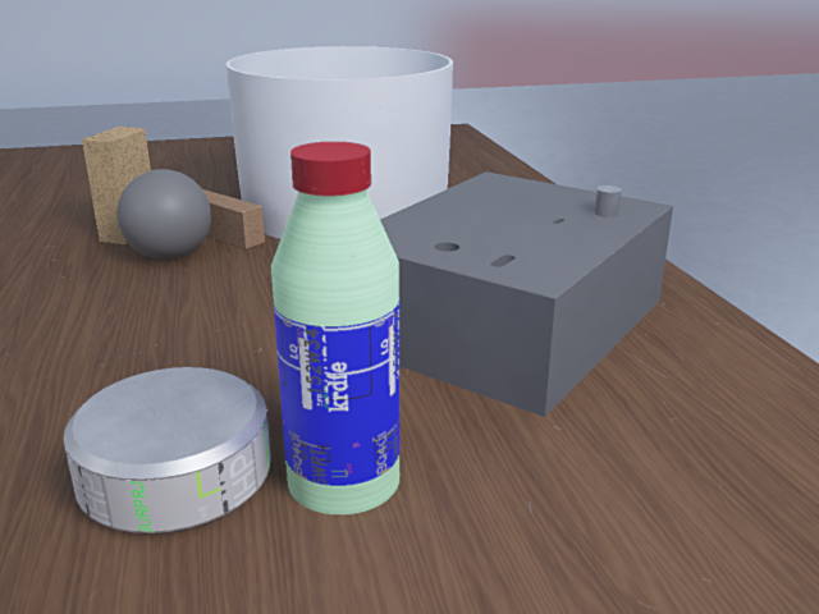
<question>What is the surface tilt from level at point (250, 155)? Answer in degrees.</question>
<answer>88°</answer>
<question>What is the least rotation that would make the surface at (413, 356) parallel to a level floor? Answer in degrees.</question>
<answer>90°</answer>
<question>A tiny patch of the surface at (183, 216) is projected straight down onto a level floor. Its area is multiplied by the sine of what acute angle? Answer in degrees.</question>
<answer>12°</answer>
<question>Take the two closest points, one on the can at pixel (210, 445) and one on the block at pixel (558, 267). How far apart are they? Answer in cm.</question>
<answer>9.8 cm</answer>
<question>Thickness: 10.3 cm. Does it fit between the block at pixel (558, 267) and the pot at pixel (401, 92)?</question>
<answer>no</answer>
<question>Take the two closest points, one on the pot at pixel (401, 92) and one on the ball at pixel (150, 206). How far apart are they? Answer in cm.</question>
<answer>4.7 cm</answer>
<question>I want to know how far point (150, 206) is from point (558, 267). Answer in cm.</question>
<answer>30.1 cm</answer>
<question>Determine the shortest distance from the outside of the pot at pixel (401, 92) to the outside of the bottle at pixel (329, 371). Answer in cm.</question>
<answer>27.0 cm</answer>
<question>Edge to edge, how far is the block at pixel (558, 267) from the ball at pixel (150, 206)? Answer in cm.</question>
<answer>16.0 cm</answer>
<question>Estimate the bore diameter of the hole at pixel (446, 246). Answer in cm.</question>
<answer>1.4 cm</answer>
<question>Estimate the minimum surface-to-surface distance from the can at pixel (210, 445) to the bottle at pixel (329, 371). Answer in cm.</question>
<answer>0.8 cm</answer>
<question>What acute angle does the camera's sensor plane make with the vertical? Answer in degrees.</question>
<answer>25°</answer>
